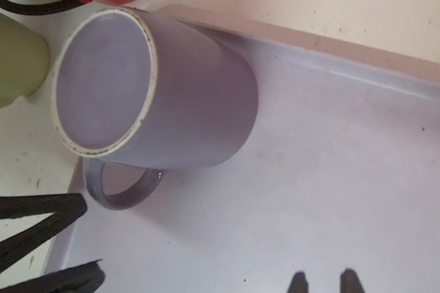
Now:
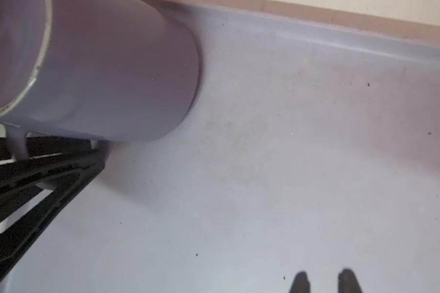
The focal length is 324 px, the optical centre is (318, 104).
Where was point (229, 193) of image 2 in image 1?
[279, 223]
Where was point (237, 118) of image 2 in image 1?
[289, 150]
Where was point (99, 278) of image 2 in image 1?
out of view
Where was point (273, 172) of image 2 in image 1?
[324, 206]
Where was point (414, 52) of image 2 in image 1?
out of view
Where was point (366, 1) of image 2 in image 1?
[422, 46]
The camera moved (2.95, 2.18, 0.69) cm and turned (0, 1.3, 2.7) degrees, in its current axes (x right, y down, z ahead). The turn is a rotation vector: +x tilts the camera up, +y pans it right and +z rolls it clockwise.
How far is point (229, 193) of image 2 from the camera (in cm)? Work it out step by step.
In image 1: (279, 223)
Lens distortion: small, but non-square pixels can throw off triangulation
Depth by eye ≈ 20.7 cm
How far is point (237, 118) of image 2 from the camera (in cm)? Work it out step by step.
In image 1: (289, 150)
Lens distortion: small
Corrected for the turn = (289, 150) rotated by (0, -1.3, -2.7) degrees = (284, 152)
Shift in x = 284 - 237 = 47 px
Pixels from centre = 284 - 318 = -34 px
Depth = (focal length × move right - pixels from centre × move ahead) / shift = (324 × 2.95 - (-34) × 0.69) / 47 = (955.8 - (-23.46)) / 47 = 979.26 / 47 = 20.8 cm
